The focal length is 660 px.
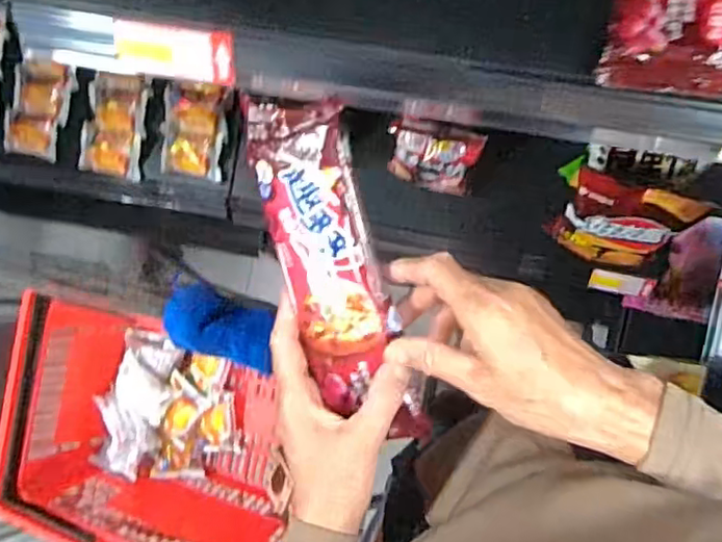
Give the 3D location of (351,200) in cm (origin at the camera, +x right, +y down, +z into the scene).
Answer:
(-0.6, -4.4, 41.2)

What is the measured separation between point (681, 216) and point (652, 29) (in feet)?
1.552

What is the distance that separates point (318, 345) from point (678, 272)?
971 mm

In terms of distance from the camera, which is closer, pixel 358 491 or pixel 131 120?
pixel 358 491

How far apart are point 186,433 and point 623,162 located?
0.722 metres

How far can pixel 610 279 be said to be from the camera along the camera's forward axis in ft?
3.341

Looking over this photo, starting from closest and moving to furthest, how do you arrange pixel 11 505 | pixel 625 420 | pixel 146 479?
pixel 625 420
pixel 11 505
pixel 146 479

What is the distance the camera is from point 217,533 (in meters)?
1.023

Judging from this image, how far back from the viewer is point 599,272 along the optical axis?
3.355 feet

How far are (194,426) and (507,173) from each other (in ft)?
2.058

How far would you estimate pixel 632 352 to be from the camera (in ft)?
4.289

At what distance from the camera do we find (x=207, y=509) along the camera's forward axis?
102.3 centimetres

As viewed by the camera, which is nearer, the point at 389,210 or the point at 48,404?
the point at 48,404

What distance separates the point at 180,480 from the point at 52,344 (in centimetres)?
28.2

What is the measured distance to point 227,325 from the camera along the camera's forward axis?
745mm

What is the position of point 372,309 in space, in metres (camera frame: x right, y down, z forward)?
(0.007, 0.025, 0.426)

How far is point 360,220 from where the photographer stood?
411 mm

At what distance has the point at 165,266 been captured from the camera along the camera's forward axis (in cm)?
122.6

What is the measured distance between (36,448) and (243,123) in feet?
1.811

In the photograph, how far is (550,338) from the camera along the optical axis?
368 mm

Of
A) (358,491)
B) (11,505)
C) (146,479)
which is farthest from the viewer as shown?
(146,479)

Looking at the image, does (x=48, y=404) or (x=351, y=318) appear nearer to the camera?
(x=351, y=318)

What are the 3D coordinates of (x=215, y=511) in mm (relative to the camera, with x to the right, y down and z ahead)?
(-228, 377, 1029)
